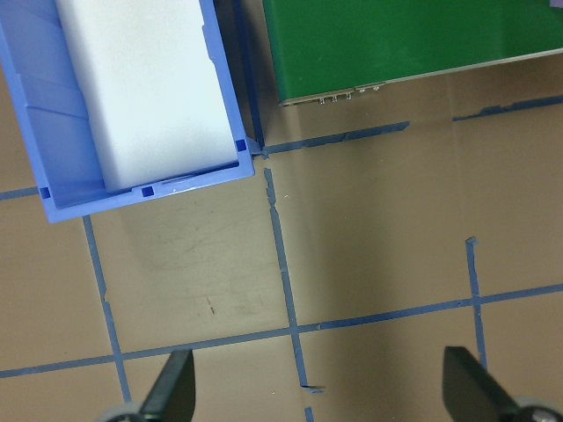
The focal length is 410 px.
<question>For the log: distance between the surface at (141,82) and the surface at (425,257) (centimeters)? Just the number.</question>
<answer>41.7</answer>
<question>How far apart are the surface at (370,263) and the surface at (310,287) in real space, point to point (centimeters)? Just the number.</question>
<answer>8.6</answer>
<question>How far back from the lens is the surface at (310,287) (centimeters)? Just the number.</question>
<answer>53.7</answer>
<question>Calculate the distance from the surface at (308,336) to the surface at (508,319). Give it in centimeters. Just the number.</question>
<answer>26.4</answer>
